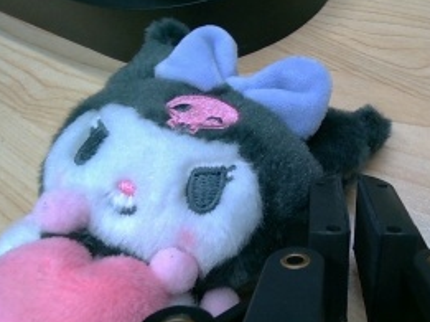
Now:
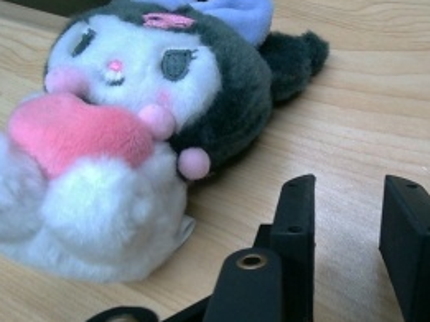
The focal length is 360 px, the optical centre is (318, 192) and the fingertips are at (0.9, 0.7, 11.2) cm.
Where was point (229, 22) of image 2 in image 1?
[276, 108]
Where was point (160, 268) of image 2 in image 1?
out of view
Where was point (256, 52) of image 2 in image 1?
[306, 150]
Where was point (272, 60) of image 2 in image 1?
[325, 154]
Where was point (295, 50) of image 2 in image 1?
[352, 137]
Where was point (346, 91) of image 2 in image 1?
[406, 183]
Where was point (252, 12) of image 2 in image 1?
[306, 96]
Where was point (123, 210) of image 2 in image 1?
out of view
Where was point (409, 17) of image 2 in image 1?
out of view
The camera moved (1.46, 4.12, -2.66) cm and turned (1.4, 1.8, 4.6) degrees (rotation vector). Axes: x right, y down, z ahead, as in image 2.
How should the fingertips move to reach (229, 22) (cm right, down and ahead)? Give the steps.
Match in image 1: (276, 108)
Lens distortion: small
With the camera's turn undone = (276, 108) rotated by (-1.4, -1.8, -4.6) degrees = (258, 121)
Parallax in y = 121 − 22 = 99 px
Pixels from centre = 121 − 192 = -71 px
Depth = (focal length × move down − pixels from centre × move ahead) ÷ parallax = (360 × 4.12 − (-71) × (-2.66)) ÷ 99 = (1483.2 − 188.86) ÷ 99 = 1294.34 ÷ 99 = 13.1 cm
Right of the camera = (x − centre x) × depth ÷ focal length = (229 − 318) × 13.1 ÷ 360 = -3.2 cm
Down from the camera = (y − centre y) × depth ÷ focal length = (22 − 192) × 13.1 ÷ 360 = -6.2 cm
From the fingertips = (right, down, depth) − fingertips = (-3.2, -6.2, 13.1) − (0.9, 0.7, 11.2) = (-4.1, -6.9, 1.9) cm
Would the fingertips close on that exact spot? no
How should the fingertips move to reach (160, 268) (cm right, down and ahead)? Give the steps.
Match in image 1: out of view, so can't triangulate
Depth ≈ 12.0 cm
Right of the camera = (x − centre x) × depth ÷ focal length = (160 − 318) × 12.0 ÷ 360 = -5.3 cm
Down from the camera = (y − centre y) × depth ÷ focal length = (268 − 192) × 12.0 ÷ 360 = 2.5 cm
From the fingertips = (right, down, depth) − fingertips = (-5.3, 2.5, 12.0) − (0.9, 0.7, 11.2) = (-6.2, 1.8, 0.8) cm
Would the fingertips close on that exact spot? no
